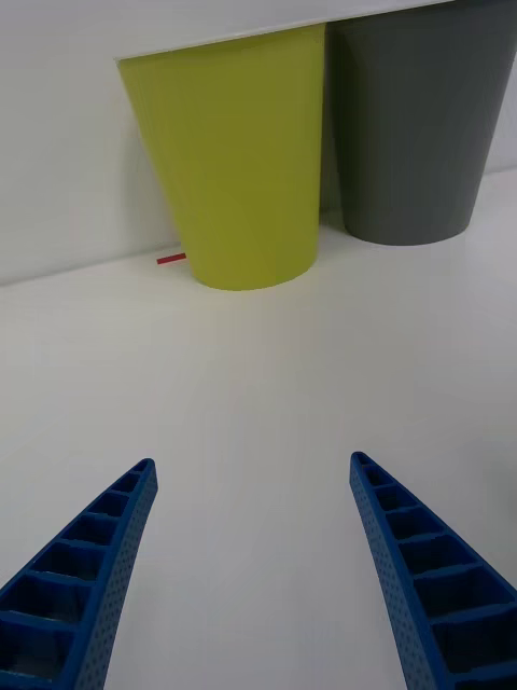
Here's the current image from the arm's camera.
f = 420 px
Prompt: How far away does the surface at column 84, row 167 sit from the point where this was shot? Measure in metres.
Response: The surface at column 84, row 167 has a depth from the camera of 0.523 m.

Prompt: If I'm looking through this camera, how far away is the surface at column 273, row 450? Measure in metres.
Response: Measured from the camera, the surface at column 273, row 450 is 0.269 m away.

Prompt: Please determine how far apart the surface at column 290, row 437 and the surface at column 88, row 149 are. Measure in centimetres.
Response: Straight-line distance, the surface at column 290, row 437 to the surface at column 88, row 149: 44.3 cm.

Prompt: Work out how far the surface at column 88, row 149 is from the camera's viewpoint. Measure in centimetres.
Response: In camera coordinates, the surface at column 88, row 149 has a depth of 51.2 cm.

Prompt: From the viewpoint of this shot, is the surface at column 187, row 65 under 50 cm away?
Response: yes

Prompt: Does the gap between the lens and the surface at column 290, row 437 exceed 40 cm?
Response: no

